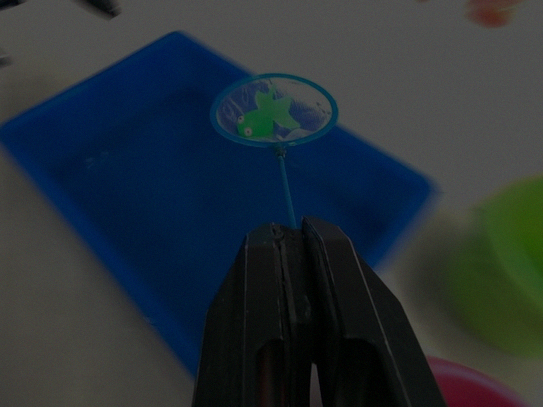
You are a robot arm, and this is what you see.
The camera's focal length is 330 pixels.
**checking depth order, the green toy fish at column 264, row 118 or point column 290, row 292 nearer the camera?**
point column 290, row 292

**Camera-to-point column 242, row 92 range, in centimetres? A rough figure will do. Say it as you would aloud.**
twenty centimetres

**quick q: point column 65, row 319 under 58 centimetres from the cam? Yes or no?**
yes

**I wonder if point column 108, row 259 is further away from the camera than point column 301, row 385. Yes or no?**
yes

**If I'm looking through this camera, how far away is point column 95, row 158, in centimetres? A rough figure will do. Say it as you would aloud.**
thirty-two centimetres

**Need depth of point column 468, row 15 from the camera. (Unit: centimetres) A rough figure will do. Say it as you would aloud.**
forty-eight centimetres

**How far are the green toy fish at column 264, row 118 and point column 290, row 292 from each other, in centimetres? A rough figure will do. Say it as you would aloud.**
fourteen centimetres

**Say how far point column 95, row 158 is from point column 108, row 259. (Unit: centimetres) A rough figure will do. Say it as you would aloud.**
fourteen centimetres

